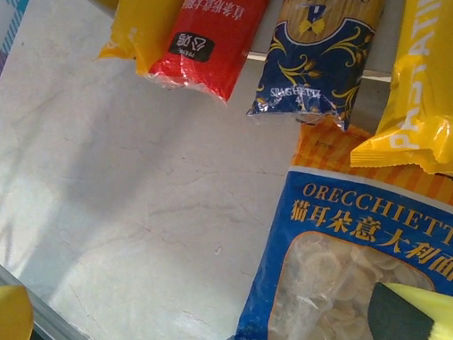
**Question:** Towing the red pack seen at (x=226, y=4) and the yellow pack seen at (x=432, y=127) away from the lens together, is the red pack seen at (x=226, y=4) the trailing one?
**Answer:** No.

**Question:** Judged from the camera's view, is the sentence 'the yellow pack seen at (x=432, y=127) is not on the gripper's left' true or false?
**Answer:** True.

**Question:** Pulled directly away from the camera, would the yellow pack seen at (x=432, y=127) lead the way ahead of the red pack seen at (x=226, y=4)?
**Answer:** No.

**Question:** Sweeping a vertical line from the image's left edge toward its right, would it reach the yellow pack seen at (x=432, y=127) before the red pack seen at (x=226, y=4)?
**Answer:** No.

